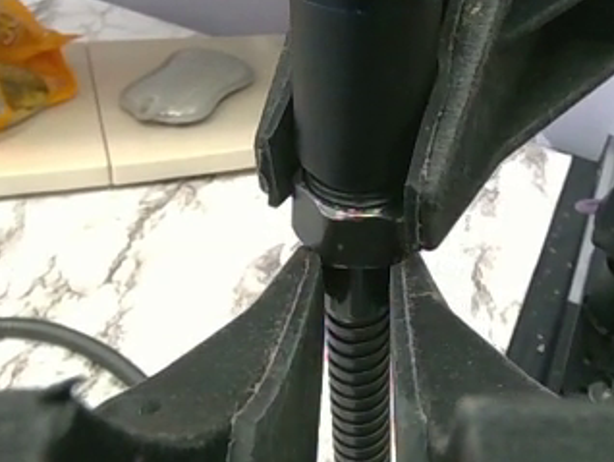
Operator: What is the distance between the camera and point (85, 304)? Roughly is fine.
Robot: About 59cm
Operator: What is the distance between the camera and point (138, 424)? Roughly is fine.
Robot: About 7cm
Operator: What is the distance between the camera and point (418, 18)? Roughly is fine.
Robot: About 11cm
Operator: What is the distance between the camera and point (49, 130)? Roughly is fine.
Robot: About 71cm
Operator: What is the distance between the camera and point (445, 122)? Roughly is fine.
Robot: About 12cm
Operator: What is the distance between the camera and point (6, 414)? Roughly is fine.
Robot: About 4cm
Operator: Measure the straight-line distance from point (445, 122) to point (418, 18). Roughly is fine.
Robot: About 2cm
